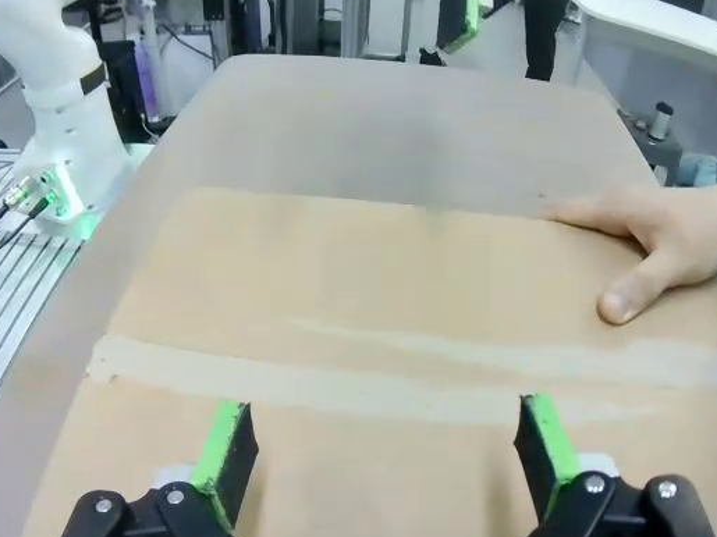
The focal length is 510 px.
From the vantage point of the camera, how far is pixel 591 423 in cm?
20.2

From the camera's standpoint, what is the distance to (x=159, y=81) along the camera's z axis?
2217mm

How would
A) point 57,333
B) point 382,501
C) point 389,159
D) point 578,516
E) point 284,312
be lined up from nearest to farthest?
point 578,516, point 382,501, point 284,312, point 57,333, point 389,159

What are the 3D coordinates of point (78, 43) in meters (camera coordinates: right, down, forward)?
(-0.377, -0.302, 0.566)

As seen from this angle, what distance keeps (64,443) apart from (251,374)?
0.297 feet

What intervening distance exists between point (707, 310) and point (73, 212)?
0.763 meters

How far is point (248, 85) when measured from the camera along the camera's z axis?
2.280ft

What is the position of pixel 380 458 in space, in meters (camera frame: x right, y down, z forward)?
(0.009, 0.074, 0.189)

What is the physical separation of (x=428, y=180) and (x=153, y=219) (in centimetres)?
27.1

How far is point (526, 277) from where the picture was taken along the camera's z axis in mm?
266

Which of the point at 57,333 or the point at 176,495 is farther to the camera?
the point at 57,333

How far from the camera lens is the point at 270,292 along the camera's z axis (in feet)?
0.828

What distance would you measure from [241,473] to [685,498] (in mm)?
103

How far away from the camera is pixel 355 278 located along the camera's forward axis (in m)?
0.262

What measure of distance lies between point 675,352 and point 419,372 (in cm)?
14.0

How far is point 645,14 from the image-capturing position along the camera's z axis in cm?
135.6

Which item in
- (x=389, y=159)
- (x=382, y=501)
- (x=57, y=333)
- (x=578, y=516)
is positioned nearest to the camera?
(x=578, y=516)

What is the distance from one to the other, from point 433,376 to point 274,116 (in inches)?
18.92

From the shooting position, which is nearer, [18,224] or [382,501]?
[382,501]

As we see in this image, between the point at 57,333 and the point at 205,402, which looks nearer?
the point at 205,402

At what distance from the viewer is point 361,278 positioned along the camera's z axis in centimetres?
26.2

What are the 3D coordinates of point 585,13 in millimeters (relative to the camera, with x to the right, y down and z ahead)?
(674, -750, 1267)

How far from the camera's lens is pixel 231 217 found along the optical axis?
11.67 inches
